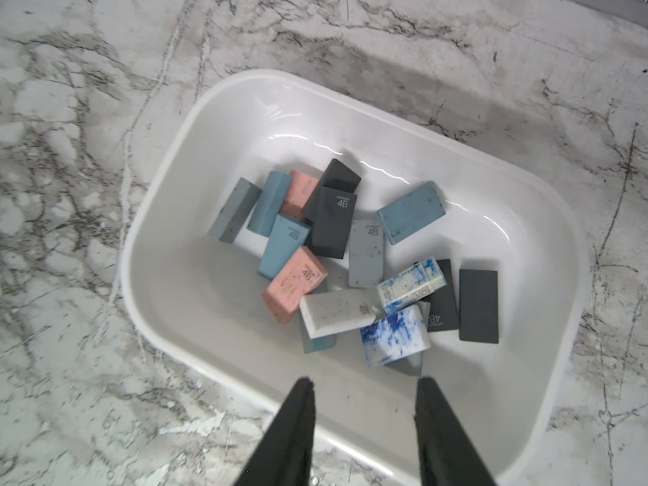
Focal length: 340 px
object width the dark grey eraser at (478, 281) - 25 mm.
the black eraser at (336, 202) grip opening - 26 mm.
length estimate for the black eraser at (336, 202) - 44 mm.
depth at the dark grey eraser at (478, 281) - 236 mm.
